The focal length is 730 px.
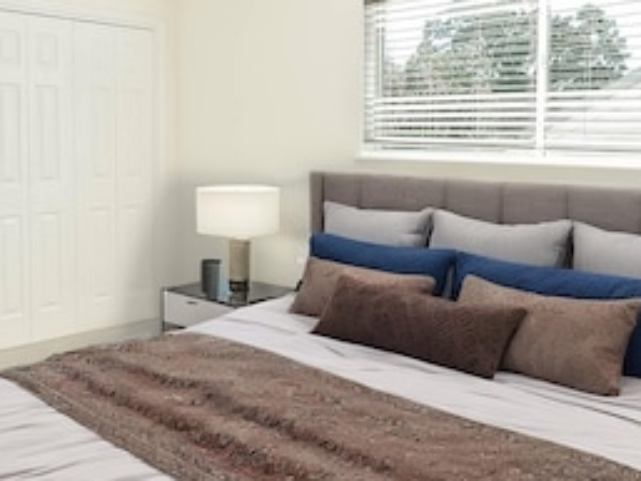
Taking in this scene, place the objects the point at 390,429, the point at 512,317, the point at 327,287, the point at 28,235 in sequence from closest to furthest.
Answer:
the point at 390,429 < the point at 512,317 < the point at 327,287 < the point at 28,235

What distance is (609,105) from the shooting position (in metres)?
3.06

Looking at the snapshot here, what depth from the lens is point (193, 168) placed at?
4874 millimetres

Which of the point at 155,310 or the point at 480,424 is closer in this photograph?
the point at 480,424

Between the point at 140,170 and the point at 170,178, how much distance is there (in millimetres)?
228

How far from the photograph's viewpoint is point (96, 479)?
65.0 inches

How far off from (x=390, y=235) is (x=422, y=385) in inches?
42.7

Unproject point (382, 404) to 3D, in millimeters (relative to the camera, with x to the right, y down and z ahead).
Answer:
(169, 456, 2142)

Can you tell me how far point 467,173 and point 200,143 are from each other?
2030 mm

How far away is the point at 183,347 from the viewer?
2.62 meters

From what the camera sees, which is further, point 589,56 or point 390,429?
point 589,56

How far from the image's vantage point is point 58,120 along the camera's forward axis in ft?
14.4

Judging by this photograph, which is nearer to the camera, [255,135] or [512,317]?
[512,317]

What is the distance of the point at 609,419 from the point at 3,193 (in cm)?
345

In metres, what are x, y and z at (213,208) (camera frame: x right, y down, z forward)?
(-0.58, -0.18, 3.88)

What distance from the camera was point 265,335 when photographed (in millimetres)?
2835

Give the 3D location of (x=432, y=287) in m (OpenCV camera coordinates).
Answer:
(0.42, 0.17, 2.87)

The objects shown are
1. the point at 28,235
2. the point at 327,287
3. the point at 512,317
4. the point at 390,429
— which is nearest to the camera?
the point at 390,429

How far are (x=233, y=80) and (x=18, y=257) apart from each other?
1683 mm

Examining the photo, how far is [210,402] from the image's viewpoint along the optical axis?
2100 millimetres

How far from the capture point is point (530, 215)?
122 inches

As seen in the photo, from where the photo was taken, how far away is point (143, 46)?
15.5 feet

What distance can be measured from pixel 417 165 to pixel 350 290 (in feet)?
3.51
